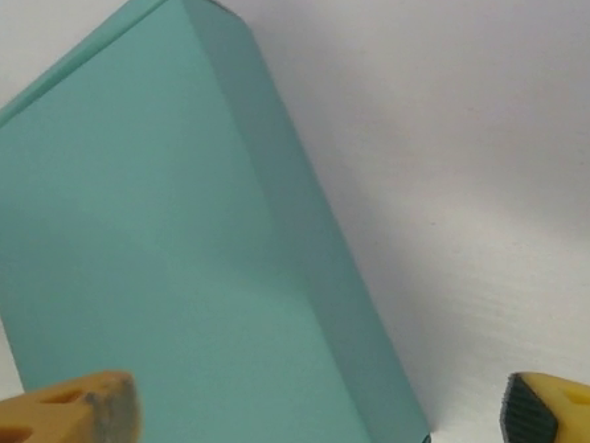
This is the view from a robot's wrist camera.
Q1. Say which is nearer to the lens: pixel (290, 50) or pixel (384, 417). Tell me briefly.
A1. Should be pixel (384, 417).

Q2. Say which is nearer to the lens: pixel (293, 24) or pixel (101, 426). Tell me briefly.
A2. Should be pixel (101, 426).

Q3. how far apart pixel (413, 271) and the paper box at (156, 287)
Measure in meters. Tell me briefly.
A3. My estimate is 0.076 meters.

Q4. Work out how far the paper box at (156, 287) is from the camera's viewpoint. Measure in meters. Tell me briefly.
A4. Roughly 0.146 meters from the viewpoint.

